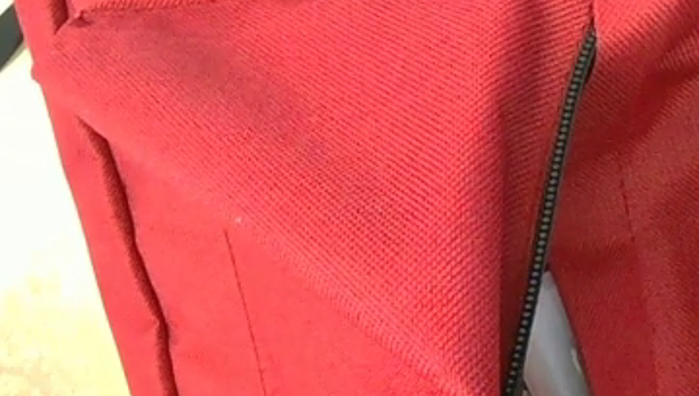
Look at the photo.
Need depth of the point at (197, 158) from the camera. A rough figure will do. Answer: 19 centimeters
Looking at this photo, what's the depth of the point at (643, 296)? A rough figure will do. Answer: 21 centimeters
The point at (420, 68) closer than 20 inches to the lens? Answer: yes
